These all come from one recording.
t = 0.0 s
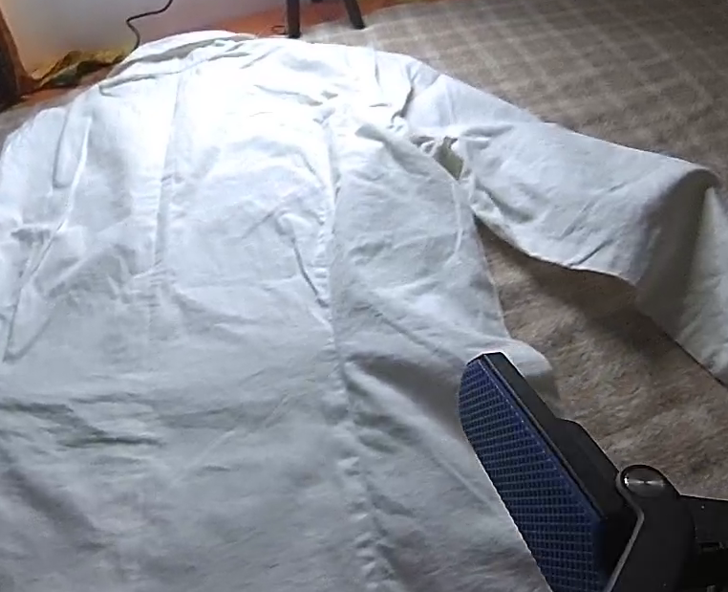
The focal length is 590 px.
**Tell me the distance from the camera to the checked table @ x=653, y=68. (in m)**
Estimated at 0.475 meters.

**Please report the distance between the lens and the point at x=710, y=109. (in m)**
About 0.433 meters.

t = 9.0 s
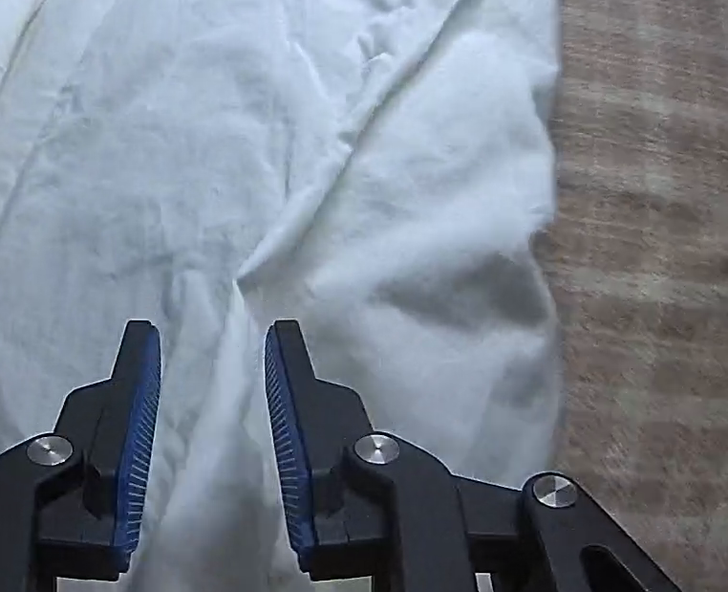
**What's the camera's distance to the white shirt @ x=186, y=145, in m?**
Roughly 0.215 meters from the viewpoint.

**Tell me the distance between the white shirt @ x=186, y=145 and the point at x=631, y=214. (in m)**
I'd say 0.170 meters.

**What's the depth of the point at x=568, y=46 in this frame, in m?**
The point at x=568, y=46 sits about 0.219 meters away.

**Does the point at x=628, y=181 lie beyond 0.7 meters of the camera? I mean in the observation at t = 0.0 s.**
no

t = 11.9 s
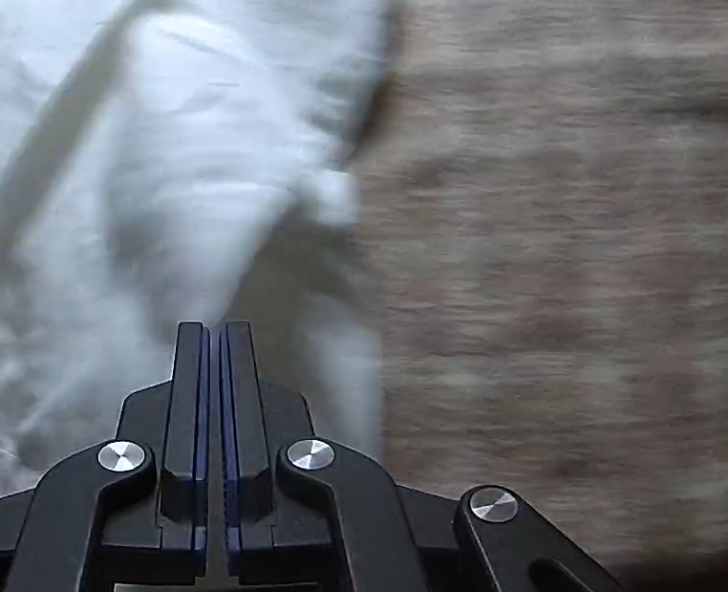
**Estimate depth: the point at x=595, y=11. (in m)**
Looks like 0.215 meters.

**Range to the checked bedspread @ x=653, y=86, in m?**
That's 0.201 meters.

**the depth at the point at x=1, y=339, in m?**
About 0.190 meters from the camera.

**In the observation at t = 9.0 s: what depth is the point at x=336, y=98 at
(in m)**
About 0.212 meters.

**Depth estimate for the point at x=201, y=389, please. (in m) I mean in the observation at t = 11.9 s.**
I'd estimate 0.093 meters.

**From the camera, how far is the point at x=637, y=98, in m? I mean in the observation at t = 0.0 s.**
That's 0.449 meters.

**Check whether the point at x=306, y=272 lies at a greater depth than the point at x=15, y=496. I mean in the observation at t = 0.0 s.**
yes

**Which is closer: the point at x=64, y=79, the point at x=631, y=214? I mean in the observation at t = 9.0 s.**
Should be the point at x=631, y=214.

